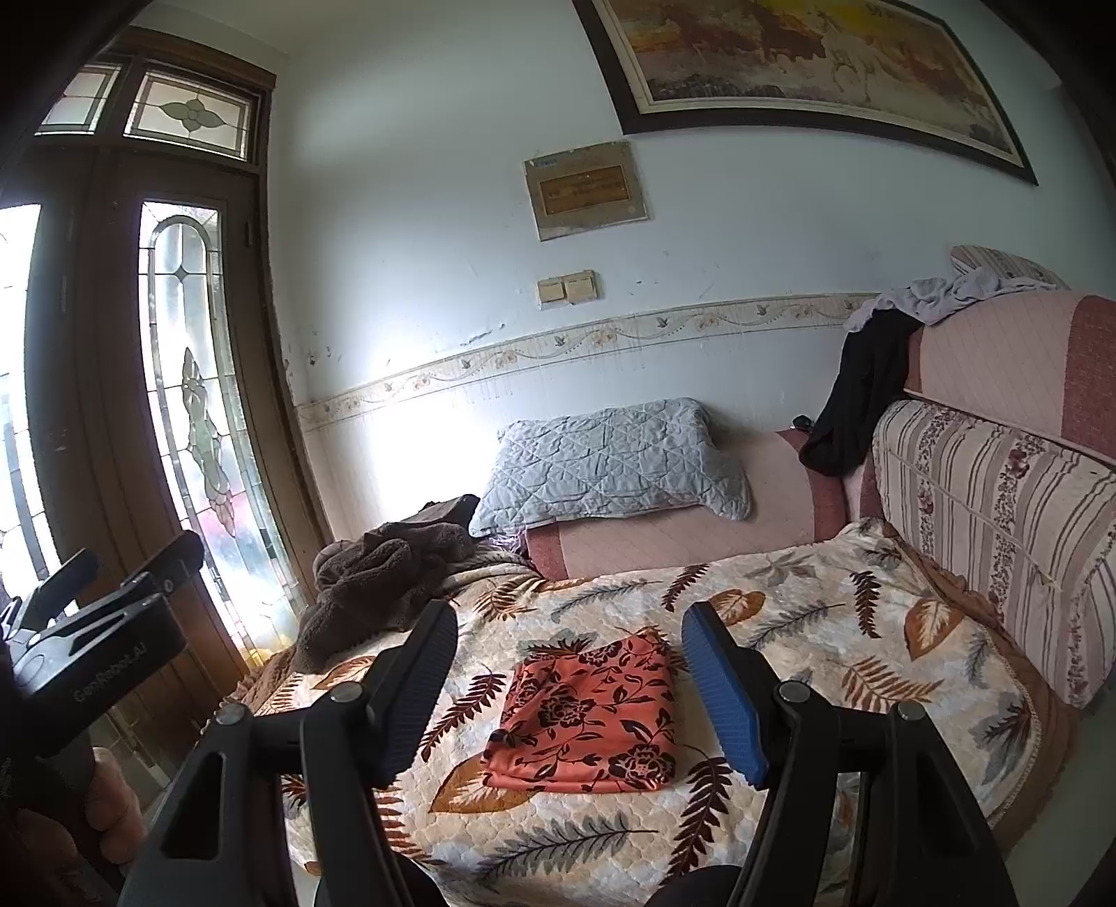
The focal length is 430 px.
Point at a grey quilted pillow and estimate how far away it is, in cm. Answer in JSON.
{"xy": [645, 458], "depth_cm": 95.3}
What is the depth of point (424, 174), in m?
1.074
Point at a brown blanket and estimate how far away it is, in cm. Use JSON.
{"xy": [377, 580], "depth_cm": 88.7}
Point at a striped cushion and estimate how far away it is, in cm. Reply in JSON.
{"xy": [935, 467], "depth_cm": 57.3}
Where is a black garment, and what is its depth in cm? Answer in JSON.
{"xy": [873, 357], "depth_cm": 77.4}
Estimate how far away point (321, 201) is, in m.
1.137
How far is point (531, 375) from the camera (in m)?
1.243
